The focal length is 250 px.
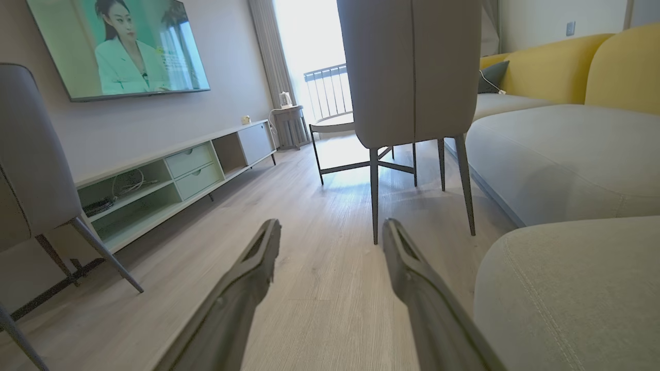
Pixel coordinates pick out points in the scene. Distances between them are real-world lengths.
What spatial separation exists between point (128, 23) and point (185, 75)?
577mm

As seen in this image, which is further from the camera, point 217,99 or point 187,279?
point 217,99

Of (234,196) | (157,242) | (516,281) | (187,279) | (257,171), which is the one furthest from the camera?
(257,171)

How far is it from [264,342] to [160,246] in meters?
1.23

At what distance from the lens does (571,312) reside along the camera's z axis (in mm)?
282

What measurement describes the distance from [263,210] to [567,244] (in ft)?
5.41

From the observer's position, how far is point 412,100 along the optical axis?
83.9 centimetres

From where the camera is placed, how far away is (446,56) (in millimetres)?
763

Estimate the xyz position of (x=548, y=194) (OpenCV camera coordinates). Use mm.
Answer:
(623, 26, 709)

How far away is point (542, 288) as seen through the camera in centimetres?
32.9

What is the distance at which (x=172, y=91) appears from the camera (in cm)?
220.5

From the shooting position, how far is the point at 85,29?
5.095ft

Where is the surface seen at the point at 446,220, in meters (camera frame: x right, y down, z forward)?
(0.540, 0.162, 1.164)

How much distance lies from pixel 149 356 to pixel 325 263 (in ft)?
2.14

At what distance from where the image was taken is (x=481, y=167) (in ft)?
4.13

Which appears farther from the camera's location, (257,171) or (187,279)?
(257,171)

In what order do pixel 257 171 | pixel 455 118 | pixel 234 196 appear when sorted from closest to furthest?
1. pixel 455 118
2. pixel 234 196
3. pixel 257 171

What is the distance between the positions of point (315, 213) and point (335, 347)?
908 mm

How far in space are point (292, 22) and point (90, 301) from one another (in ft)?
13.30

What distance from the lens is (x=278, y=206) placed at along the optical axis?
5.950ft

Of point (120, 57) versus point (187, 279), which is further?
point (120, 57)

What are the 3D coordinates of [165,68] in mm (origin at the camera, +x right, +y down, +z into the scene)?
(-1399, -1001, 2152)

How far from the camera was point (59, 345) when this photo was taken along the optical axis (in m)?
0.92
